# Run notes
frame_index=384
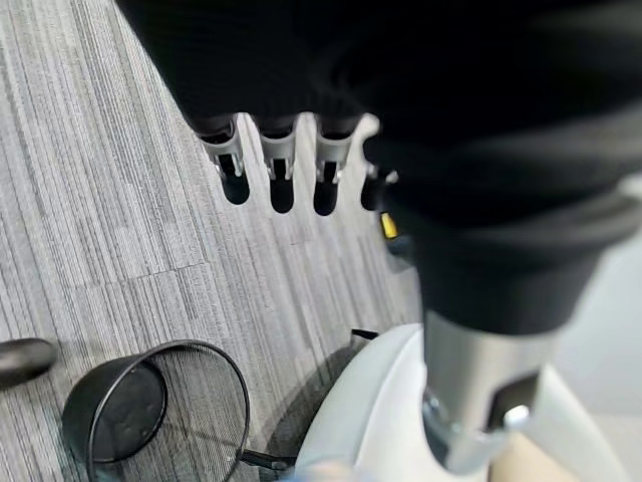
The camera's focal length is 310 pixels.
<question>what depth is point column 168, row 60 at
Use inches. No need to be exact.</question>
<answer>3</answer>
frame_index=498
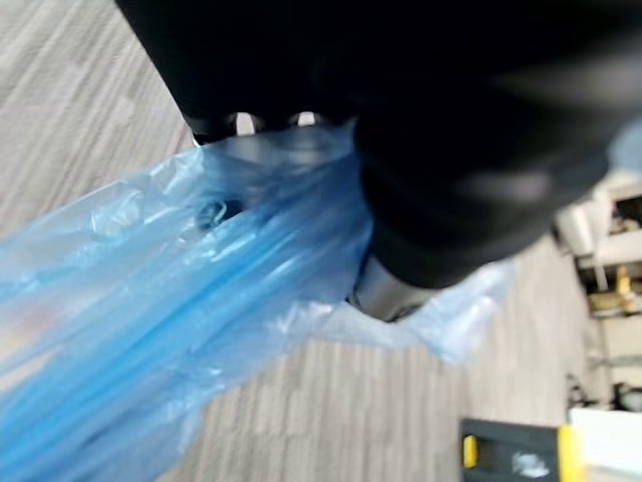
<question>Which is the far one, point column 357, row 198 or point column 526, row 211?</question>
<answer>point column 357, row 198</answer>
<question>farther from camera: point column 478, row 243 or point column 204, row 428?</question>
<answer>point column 204, row 428</answer>
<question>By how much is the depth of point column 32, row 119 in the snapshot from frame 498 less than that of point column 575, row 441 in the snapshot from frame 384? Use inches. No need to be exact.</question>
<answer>14</answer>
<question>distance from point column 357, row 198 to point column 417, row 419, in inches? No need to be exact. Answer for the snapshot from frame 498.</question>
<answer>51</answer>
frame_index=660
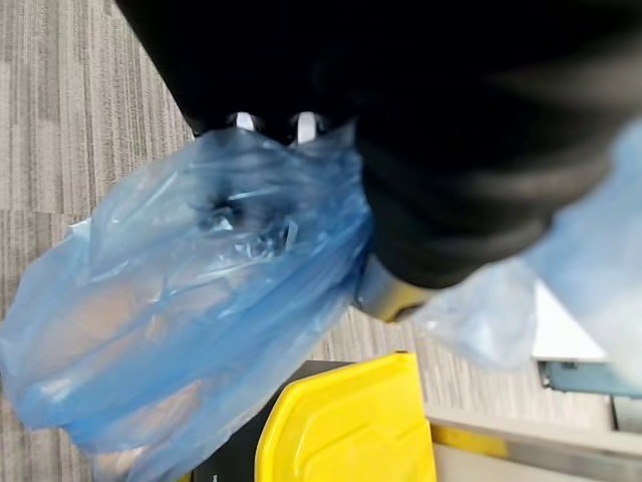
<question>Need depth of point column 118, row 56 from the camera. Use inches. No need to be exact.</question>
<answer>25</answer>
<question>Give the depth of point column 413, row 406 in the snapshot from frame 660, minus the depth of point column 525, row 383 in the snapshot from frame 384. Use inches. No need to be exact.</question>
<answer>16</answer>
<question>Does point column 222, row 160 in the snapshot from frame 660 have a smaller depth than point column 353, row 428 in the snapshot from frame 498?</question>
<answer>Yes</answer>
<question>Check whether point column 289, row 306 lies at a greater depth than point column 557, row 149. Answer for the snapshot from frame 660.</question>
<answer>Yes</answer>
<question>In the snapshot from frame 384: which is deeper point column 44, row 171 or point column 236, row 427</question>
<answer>point column 236, row 427</answer>
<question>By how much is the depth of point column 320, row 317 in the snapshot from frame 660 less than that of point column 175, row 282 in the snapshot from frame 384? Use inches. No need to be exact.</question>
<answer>22</answer>
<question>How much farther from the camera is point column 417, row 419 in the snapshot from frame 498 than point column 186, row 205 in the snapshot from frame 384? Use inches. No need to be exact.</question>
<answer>19</answer>
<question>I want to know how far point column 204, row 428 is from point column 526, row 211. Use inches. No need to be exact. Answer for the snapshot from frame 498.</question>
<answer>29</answer>
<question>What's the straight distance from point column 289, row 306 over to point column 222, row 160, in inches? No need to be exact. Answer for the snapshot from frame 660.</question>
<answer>2</answer>
